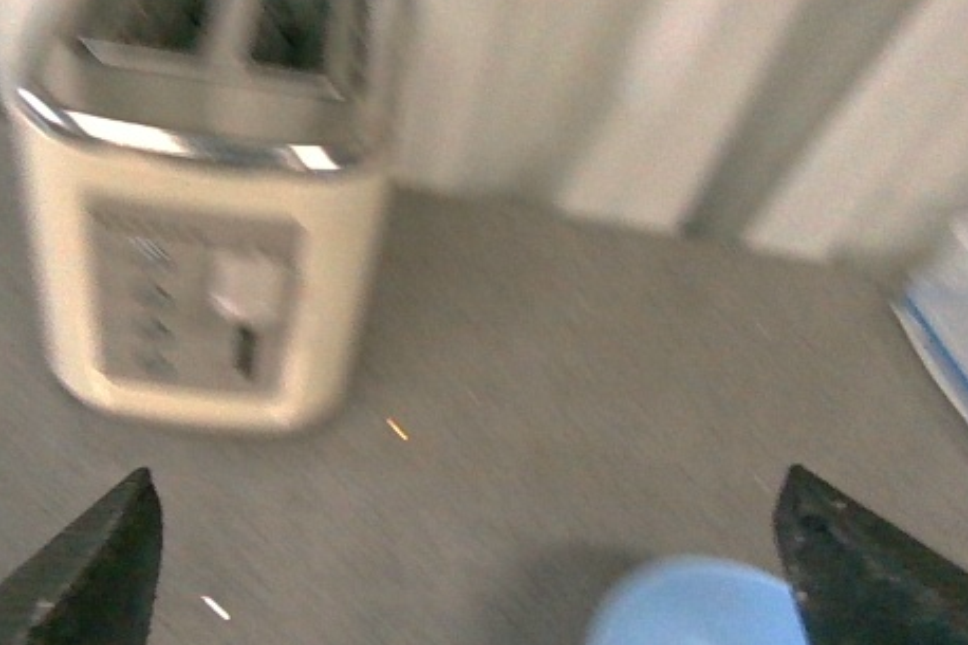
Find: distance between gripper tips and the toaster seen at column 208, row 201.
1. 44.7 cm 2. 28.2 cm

2. 28.2 cm

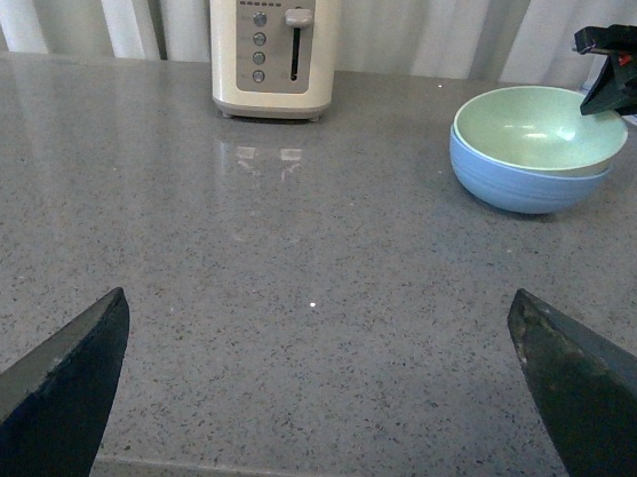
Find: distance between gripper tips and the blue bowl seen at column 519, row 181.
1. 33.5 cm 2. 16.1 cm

1. 33.5 cm

